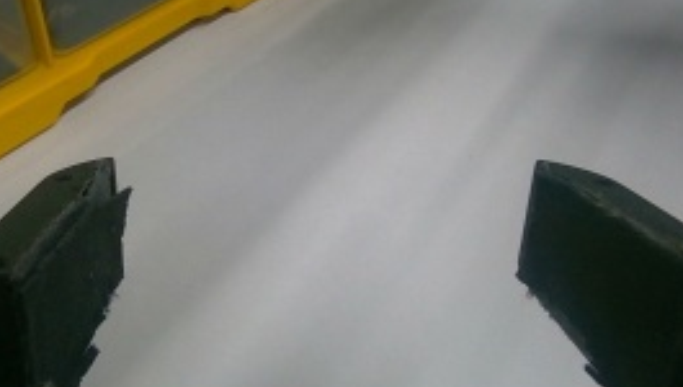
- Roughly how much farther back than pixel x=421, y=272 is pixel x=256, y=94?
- 57 mm
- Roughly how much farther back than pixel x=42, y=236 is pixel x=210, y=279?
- 157 mm
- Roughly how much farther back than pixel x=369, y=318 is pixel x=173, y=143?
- 42 mm
